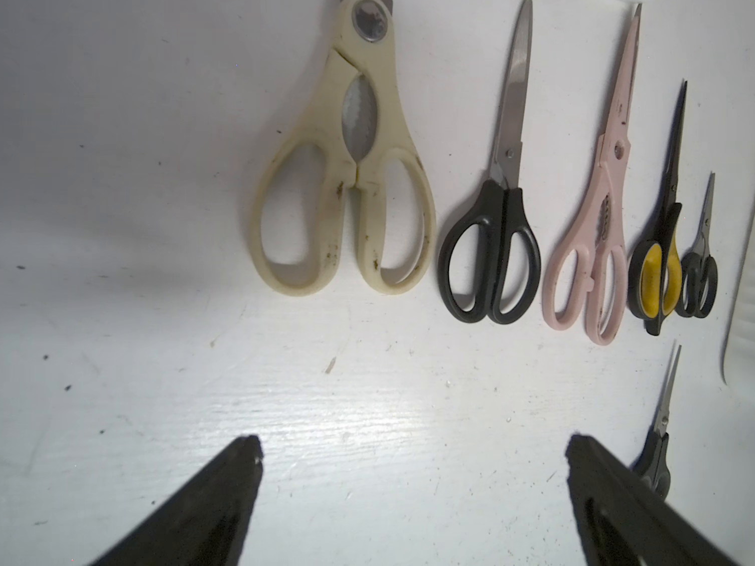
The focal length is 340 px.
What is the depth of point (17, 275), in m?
0.112
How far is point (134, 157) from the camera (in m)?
0.122
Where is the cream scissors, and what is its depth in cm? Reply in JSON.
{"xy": [362, 44], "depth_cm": 14.1}
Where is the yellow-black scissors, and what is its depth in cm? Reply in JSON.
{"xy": [653, 268], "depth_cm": 25.2}
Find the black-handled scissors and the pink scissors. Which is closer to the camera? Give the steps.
Black-handled scissors: at (700, 268), depth ~ 28.9 cm
Pink scissors: at (593, 238), depth ~ 22.3 cm
Depths: 22.3 < 28.9
Answer: pink scissors
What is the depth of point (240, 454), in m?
0.085
